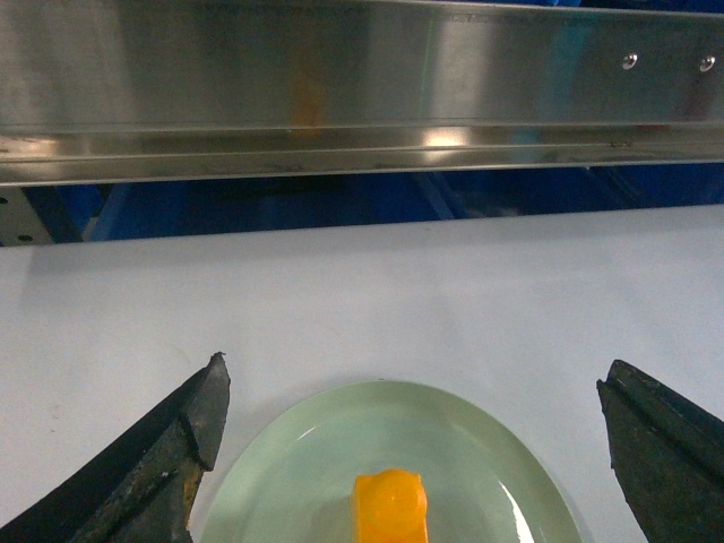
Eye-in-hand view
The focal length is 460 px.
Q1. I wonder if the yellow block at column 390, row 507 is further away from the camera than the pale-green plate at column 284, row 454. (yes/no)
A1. No.

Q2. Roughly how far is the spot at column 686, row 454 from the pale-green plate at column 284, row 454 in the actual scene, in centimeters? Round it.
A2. 20

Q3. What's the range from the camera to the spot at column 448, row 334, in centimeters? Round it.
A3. 32

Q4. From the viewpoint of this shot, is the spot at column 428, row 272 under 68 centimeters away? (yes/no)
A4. Yes.

